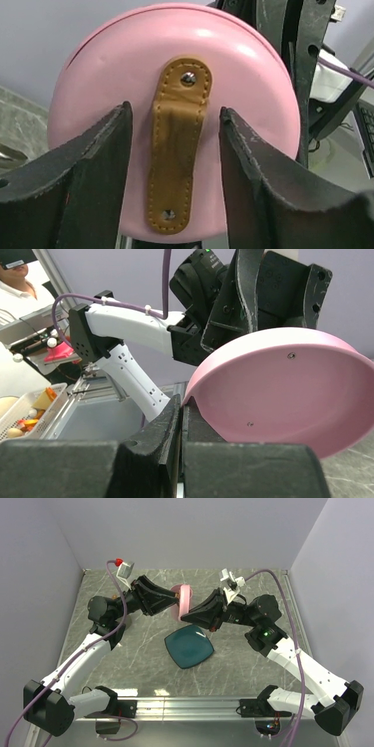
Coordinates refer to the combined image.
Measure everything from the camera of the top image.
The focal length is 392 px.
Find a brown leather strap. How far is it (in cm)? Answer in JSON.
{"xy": [177, 145], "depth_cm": 14.9}
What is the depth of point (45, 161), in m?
0.09
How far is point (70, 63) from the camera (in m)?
0.15
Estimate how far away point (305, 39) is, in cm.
21.7
